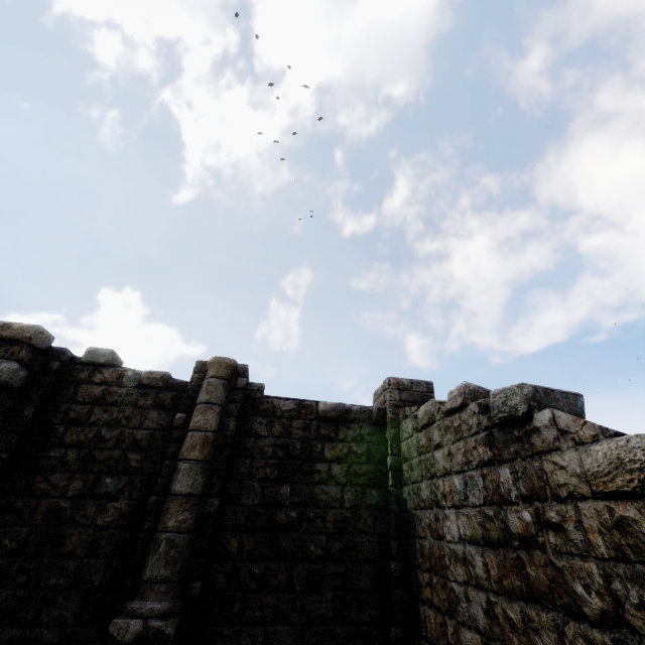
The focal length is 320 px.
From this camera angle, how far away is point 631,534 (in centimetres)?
269

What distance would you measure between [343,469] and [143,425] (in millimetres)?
4703

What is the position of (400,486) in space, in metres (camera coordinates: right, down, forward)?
(1.77, 3.70, 7.29)

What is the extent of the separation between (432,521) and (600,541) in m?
3.29

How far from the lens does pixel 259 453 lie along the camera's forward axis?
7.47 meters

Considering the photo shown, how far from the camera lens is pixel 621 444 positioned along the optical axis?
9.27ft

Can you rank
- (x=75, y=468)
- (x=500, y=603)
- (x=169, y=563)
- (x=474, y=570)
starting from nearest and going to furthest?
(x=500, y=603)
(x=474, y=570)
(x=169, y=563)
(x=75, y=468)

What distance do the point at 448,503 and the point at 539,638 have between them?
6.64ft

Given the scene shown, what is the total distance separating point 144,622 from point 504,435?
247 inches

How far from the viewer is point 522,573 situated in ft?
12.1

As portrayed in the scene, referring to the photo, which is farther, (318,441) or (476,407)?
(318,441)

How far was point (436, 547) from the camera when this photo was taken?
5.49 m

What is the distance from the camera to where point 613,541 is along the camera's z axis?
281 centimetres

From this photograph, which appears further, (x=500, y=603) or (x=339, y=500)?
(x=339, y=500)

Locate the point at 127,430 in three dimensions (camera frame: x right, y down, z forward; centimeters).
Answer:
(-439, 244, 726)

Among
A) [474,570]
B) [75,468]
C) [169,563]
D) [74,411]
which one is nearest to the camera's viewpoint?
[474,570]

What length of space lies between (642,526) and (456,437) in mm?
2852

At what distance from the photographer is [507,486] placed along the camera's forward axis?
411 cm

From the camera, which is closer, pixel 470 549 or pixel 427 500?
pixel 470 549

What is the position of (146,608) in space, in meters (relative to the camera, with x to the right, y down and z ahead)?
(-2.87, 4.67, 5.27)

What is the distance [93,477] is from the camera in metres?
6.70

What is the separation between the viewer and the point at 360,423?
322 inches

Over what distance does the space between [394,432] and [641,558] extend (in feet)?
17.8
